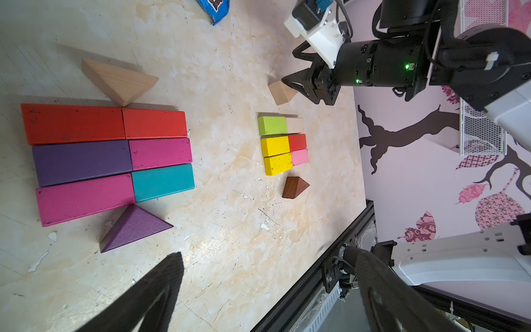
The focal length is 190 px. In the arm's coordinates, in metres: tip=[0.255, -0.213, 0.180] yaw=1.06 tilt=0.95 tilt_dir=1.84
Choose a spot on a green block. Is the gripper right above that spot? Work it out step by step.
Green block: at (271, 125)
Spot straight below the gripper: (174, 225)
Error right in the image ≈ 0.157 m
Error up in the image ≈ 0.137 m
Image right, in the arm's axes = (cos(yaw), sin(yaw)) = (cos(1.06), sin(1.06)) = (0.489, 0.872)
Image up, in the arm's axes = (-sin(yaw), cos(yaw)) = (-0.872, 0.489)
Move = error right × image right + error up × image up = 0.157 × (0.489, 0.872) + 0.137 × (-0.872, 0.489) = (-0.043, 0.204) m
Target = tip + move = (0.255, -0.213) + (-0.043, 0.204) = (0.212, -0.009) m
Length of the move = √((-0.043)² + 0.204²) = 0.208 m
Lined up (within 0.02 m)? 0.208 ≥ 0.02, so no
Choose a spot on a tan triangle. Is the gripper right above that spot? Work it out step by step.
Tan triangle: at (124, 84)
Spot straight below the gripper: (174, 225)
Error right in the image ≈ -0.053 m
Error up in the image ≈ 0.123 m
Image right, in the arm's axes = (cos(yaw), sin(yaw)) = (cos(1.06), sin(1.06)) = (0.489, 0.872)
Image up, in the arm's axes = (-sin(yaw), cos(yaw)) = (-0.872, 0.489)
Move = error right × image right + error up × image up = -0.053 × (0.489, 0.872) + 0.123 × (-0.872, 0.489) = (-0.133, 0.014) m
Target = tip + move = (0.255, -0.213) + (-0.133, 0.014) = (0.122, -0.199) m
Length of the move = √((-0.133)² + 0.014²) = 0.134 m
Lined up (within 0.02 m)? 0.134 ≥ 0.02, so no
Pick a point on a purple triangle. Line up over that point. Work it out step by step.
Purple triangle: at (137, 224)
Spot straight below the gripper: (174, 225)
Error right in the image ≈ -0.033 m
Error up in the image ≈ 0.006 m
Image right, in the arm's axes = (cos(yaw), sin(yaw)) = (cos(1.06), sin(1.06)) = (0.489, 0.872)
Image up, in the arm's axes = (-sin(yaw), cos(yaw)) = (-0.872, 0.489)
Move = error right × image right + error up × image up = -0.033 × (0.489, 0.872) + 0.006 × (-0.872, 0.489) = (-0.021, -0.026) m
Target = tip + move = (0.255, -0.213) + (-0.021, -0.026) = (0.234, -0.239) m
Length of the move = √((-0.021)² + (-0.026)²) = 0.033 m
Already lined up (within 0.02 m)? 0.033 ≥ 0.02, so no
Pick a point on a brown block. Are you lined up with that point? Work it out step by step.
Brown block: at (296, 186)
Spot straight below the gripper: (174, 225)
Error right in the image ≈ 0.214 m
Error up in the image ≈ 0.038 m
Image right, in the arm's axes = (cos(yaw), sin(yaw)) = (cos(1.06), sin(1.06)) = (0.489, 0.872)
Image up, in the arm's axes = (-sin(yaw), cos(yaw)) = (-0.872, 0.489)
Move = error right × image right + error up × image up = 0.214 × (0.489, 0.872) + 0.038 × (-0.872, 0.489) = (0.072, 0.205) m
Target = tip + move = (0.255, -0.213) + (0.072, 0.205) = (0.327, -0.008) m
Length of the move = √(0.072² + 0.205²) = 0.217 m
Lined up (within 0.02 m)? 0.217 ≥ 0.02, so no
